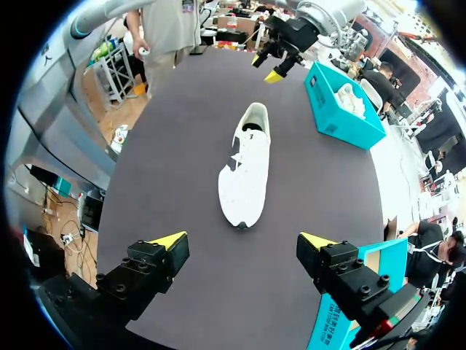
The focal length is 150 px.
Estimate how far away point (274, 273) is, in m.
0.313
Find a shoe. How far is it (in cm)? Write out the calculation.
Position in the image: (243, 176)
Edges: (227, 163), (268, 168)
Span in the image = sqrt((268 - 227)^2 + (168 - 163)^2) = 41 px
Real span ≈ 9.0 cm
Depth = focal length * real span / span in the image = 150 * 9.0 / 41 = 32.9 cm
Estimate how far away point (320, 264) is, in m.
0.071
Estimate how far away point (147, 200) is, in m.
0.329
